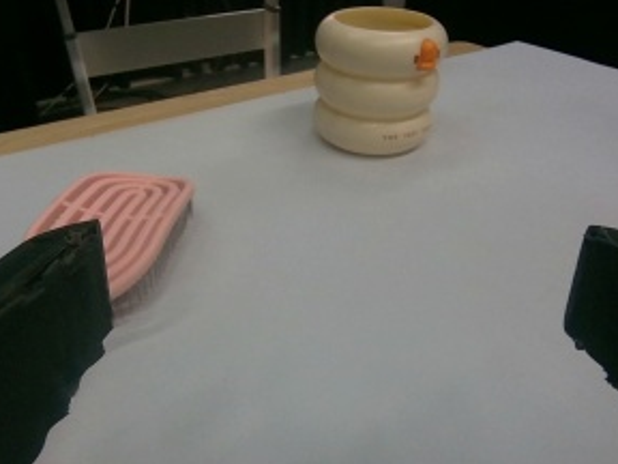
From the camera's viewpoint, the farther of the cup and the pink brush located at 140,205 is the cup.
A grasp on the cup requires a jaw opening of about 10 centimetres.
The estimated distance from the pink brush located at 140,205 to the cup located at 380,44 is 20 centimetres.
